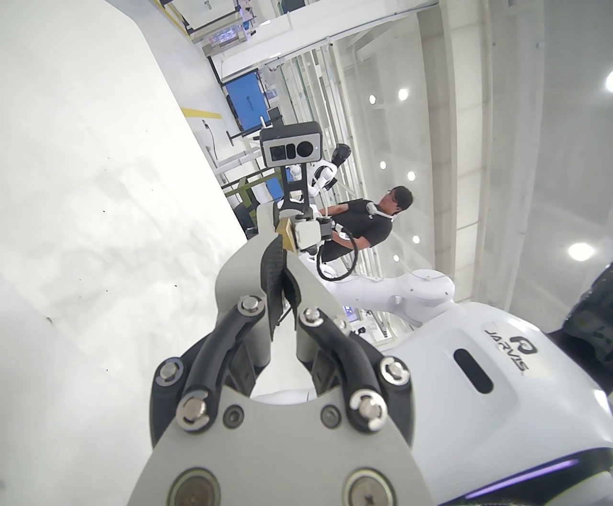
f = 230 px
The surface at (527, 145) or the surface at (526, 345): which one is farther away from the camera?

surface at (527, 145)

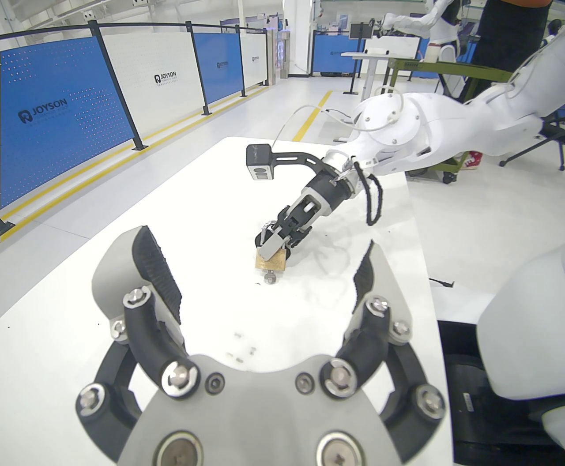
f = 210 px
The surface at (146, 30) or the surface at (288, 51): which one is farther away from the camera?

surface at (288, 51)

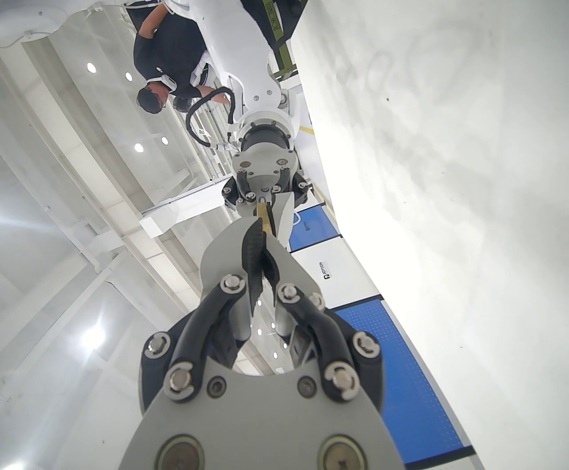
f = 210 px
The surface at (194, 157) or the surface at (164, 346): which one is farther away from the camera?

surface at (194, 157)

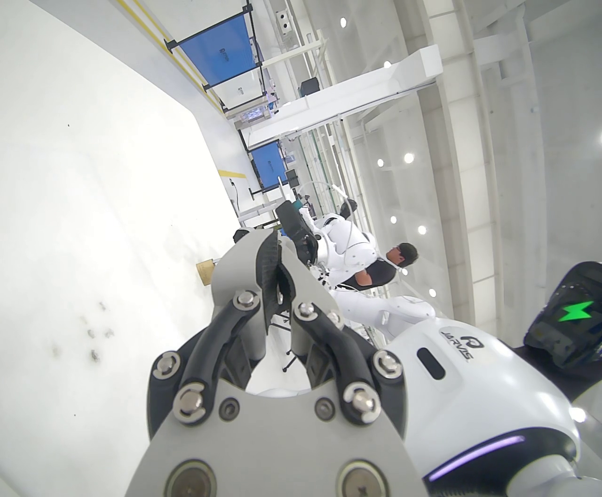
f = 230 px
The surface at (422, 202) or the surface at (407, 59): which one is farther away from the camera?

surface at (422, 202)

